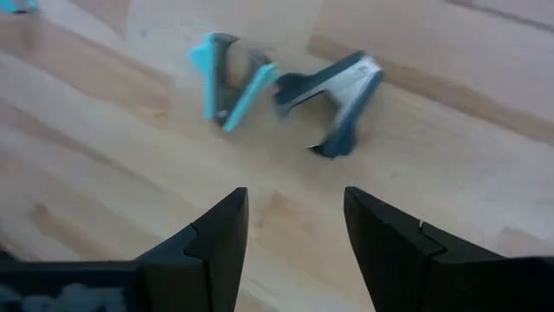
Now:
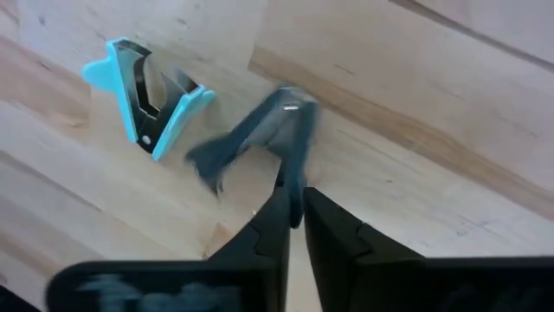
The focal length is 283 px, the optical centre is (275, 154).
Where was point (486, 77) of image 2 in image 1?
[490, 38]
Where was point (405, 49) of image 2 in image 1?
[427, 25]
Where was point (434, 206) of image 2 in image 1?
[462, 150]
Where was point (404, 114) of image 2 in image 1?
[431, 74]
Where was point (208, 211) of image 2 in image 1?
[266, 180]
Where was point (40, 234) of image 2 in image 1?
[105, 224]
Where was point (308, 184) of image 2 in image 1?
[355, 142]
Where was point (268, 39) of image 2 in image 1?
[322, 28]
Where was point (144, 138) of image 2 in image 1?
[220, 112]
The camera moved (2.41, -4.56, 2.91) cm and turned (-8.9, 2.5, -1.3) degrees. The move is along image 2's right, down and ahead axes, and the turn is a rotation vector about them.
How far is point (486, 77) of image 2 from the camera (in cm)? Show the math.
Same point in image 1: (490, 38)
Lens distortion: small
Corrected for the turn = (490, 38) rotated by (8.9, -2.5, 1.3) degrees = (490, -7)
Disparity in y = -7 - 77 = -84 px
Pixels from centre = -7 - 154 = -161 px
Depth = (focal length · move down - pixels from centre · move ahead) / disparity = (283 · (-4.56) - (-161) · 2.91) / (-84) = (-1290.48 - (-468.51)) / (-84) = -821.97 / (-84) = 9.8 cm
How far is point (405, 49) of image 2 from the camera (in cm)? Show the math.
Same point in image 1: (427, 25)
Lens distortion: small
Corrected for the turn = (427, 25) rotated by (8.9, -2.5, 1.3) degrees = (427, -25)
Disparity in y = -25 - 49 = -74 px
Pixels from centre = -25 - 154 = -179 px
Depth = (focal length · move down - pixels from centre · move ahead) / disparity = (283 · (-4.56) - (-179) · 2.91) / (-74) = (-1290.48 - (-520.89)) / (-74) = -769.59 / (-74) = 10.4 cm
